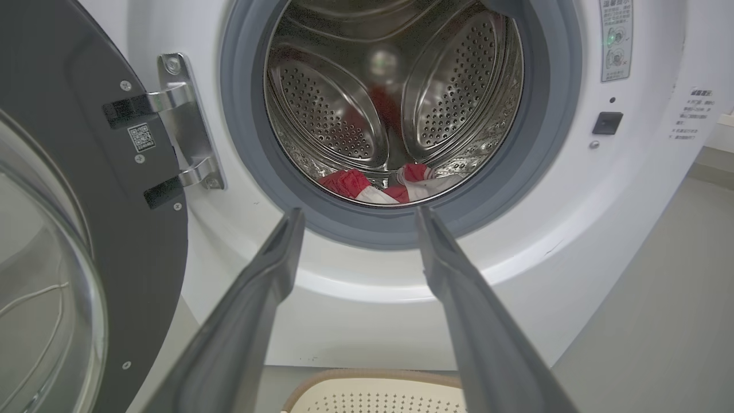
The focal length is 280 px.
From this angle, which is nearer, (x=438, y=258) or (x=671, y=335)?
(x=438, y=258)

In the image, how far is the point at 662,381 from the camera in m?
0.49

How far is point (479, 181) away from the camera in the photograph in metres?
0.36

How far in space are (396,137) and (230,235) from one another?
456mm

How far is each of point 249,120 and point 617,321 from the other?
32.19 inches

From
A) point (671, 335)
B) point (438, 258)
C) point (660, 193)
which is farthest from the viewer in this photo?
point (671, 335)

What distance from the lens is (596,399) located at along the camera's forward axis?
47.4 centimetres

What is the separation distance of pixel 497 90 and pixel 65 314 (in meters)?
0.75

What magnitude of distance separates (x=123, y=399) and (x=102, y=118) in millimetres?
257

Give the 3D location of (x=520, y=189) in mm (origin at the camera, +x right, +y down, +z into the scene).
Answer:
(172, -11, 310)

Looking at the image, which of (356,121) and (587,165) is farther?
(356,121)

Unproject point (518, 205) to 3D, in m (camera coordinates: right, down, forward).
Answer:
(0.178, 0.007, 0.325)

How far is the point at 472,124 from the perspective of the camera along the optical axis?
25.75 inches

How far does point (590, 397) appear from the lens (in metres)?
0.48

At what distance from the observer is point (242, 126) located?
0.940 feet

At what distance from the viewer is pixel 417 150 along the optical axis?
70.0 centimetres

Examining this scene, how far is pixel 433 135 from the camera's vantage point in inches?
26.79

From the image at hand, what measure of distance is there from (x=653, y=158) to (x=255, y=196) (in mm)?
417

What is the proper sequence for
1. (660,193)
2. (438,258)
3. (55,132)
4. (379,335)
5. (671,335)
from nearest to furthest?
(438,258) < (55,132) < (660,193) < (379,335) < (671,335)

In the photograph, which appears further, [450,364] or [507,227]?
[450,364]

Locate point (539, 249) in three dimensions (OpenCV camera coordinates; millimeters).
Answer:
(214, 61, 344)

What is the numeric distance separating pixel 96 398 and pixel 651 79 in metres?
0.48

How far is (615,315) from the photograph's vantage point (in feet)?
2.00
